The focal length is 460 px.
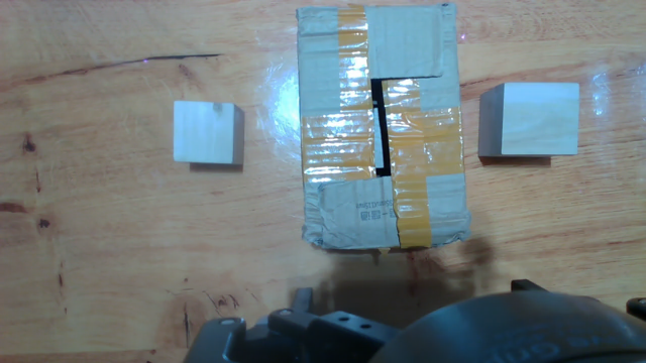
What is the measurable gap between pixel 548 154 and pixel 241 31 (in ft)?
0.946

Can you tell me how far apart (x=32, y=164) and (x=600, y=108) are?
0.530m

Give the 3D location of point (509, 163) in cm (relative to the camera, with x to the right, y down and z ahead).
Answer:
(16.8, -1.8, 42.7)

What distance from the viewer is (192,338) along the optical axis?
0.432 m

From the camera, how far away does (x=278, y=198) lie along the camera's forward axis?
42.8 cm

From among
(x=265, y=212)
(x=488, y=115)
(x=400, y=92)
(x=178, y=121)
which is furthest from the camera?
(x=265, y=212)

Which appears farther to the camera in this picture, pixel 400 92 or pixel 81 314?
pixel 81 314

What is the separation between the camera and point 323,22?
1.010 ft

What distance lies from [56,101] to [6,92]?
0.158 feet

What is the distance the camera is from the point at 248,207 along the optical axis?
428 mm

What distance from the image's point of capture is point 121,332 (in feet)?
1.416

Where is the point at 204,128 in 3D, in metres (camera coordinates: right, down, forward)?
(-0.103, -0.045, 0.378)

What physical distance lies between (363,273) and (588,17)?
31.4cm

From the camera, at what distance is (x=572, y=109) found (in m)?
0.364

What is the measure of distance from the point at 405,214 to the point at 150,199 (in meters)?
0.248

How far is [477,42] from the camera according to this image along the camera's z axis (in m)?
0.422

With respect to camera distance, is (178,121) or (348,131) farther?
(178,121)

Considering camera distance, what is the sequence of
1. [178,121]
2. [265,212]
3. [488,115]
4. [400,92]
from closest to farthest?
[400,92], [178,121], [488,115], [265,212]

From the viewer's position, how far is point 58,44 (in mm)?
425

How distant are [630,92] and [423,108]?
243 mm

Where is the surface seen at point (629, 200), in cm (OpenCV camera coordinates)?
(27.9, 1.6, 42.7)

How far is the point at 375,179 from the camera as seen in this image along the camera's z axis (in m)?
0.312

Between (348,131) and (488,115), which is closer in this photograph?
(348,131)
